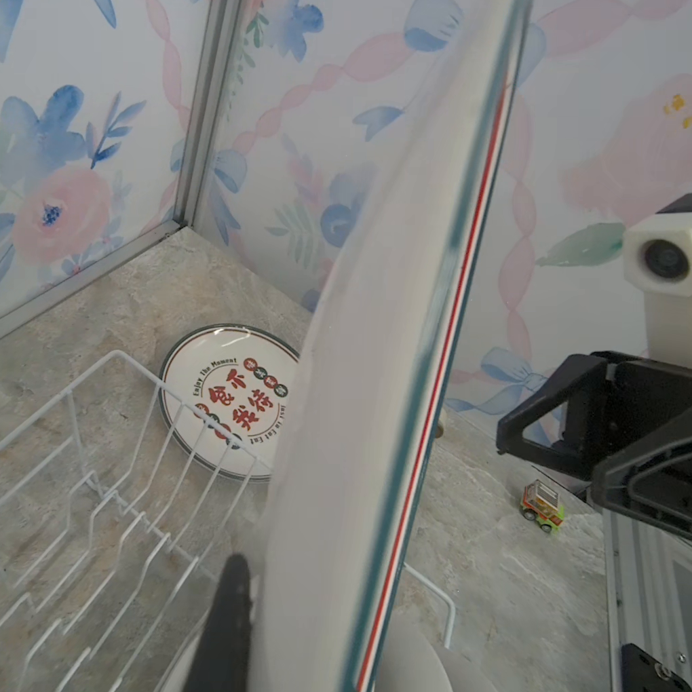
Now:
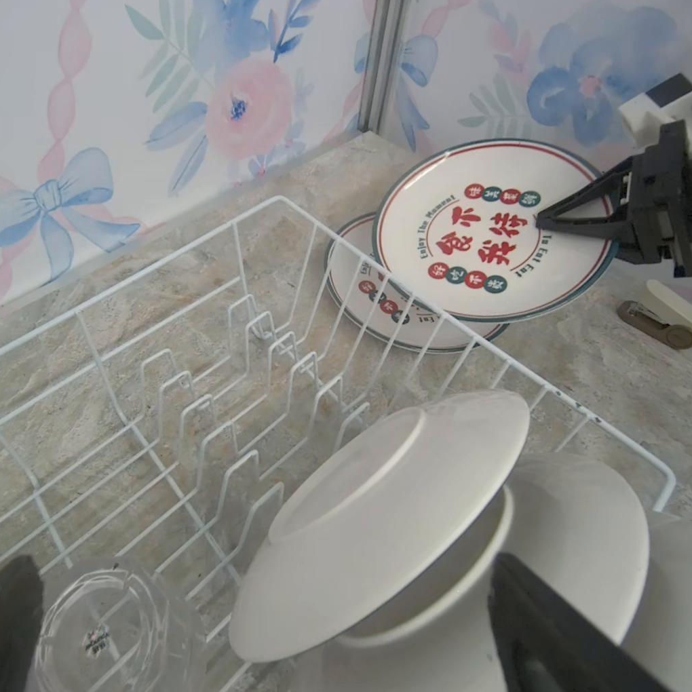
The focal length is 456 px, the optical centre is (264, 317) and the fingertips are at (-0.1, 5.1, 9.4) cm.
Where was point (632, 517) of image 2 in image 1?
[441, 682]
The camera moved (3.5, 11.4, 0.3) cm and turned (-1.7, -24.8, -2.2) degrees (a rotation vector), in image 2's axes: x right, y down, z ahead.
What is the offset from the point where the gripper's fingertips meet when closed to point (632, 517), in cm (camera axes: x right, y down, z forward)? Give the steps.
Match in image 1: (441, 682)
Lens distortion: small
With the camera's turn undone = (441, 682) rotated by (1.7, 24.8, 2.2) degrees = (704, 786)
Disparity in y = 786 - 517 = 269 px
Pixels from centre = 786 - 317 = 469 px
Depth = (focal length × move down - pixels from centre × move ahead) / disparity = (456 × 11.4 - 469 × 0.3) / 269 = (5198.4 - 140.7) / 269 = 5057.7 / 269 = 18.8 cm
Right of the camera ≈ 15.2 cm
Down from the camera ≈ 7.7 cm
Offset = (right, down, depth) - fingertips = (15.2, 7.7, 18.8) - (-0.1, 5.1, 9.4) = (15.3, 2.6, 9.4) cm
Would closing now pinch that exact spot? no
